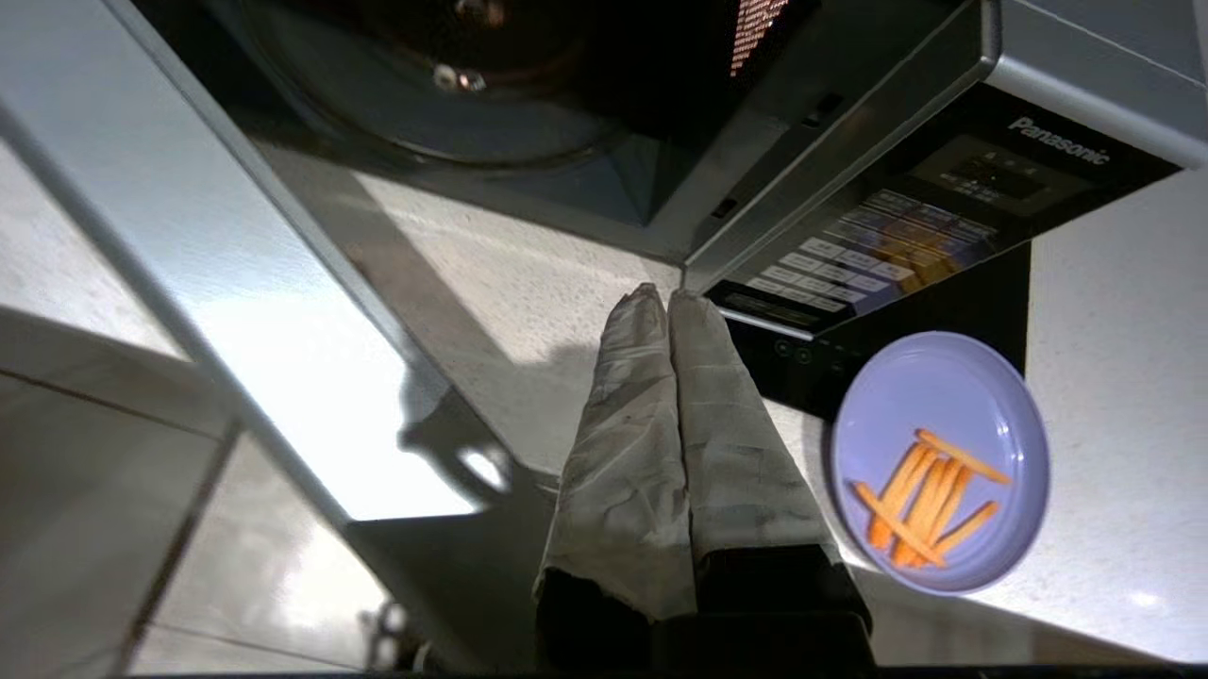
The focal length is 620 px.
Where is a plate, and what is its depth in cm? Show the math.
Pixel: (925, 385)
Endpoints: (939, 332), (939, 593)
Size in the image = 593 - 332 = 261 px
True size: about 19.8 cm
Depth = focal length * true size / size in the image = 620 * 19.8 / 261 = 47.0 cm
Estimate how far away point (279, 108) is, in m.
0.376
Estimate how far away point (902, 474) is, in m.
0.470
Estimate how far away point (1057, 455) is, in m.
0.547
